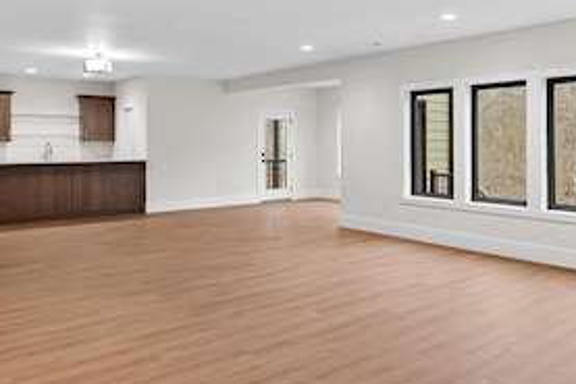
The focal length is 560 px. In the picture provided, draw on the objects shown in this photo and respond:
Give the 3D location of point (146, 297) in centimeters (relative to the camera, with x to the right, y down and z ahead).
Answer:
(-111, 85, 514)

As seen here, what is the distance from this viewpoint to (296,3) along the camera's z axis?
484 centimetres

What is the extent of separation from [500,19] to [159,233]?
5.63 metres

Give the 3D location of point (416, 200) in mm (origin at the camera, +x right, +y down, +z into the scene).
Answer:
(1707, 98, 7193)

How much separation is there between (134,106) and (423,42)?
656 centimetres

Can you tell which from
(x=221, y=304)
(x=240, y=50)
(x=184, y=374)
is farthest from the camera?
(x=240, y=50)

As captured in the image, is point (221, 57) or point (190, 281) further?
point (221, 57)

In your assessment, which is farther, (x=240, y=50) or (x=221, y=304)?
(x=240, y=50)

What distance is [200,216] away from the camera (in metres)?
10.3

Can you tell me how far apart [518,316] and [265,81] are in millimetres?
7095

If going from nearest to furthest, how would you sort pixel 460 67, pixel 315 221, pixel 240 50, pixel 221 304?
pixel 221 304, pixel 460 67, pixel 240 50, pixel 315 221

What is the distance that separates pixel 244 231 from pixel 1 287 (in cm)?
338

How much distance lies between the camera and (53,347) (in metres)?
4.04

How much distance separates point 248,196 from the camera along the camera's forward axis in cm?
1200

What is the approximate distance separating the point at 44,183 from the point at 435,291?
25.3 ft

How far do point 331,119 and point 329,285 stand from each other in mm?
7463

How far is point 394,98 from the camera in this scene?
7.37 metres

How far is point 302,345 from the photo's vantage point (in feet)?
12.3

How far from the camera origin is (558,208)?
18.2 feet

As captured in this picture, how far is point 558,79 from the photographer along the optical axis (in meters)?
5.43

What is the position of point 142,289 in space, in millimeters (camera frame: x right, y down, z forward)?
(-1207, 828, 5431)

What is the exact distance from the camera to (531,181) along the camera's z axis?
18.5 ft

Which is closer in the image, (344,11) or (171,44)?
(344,11)
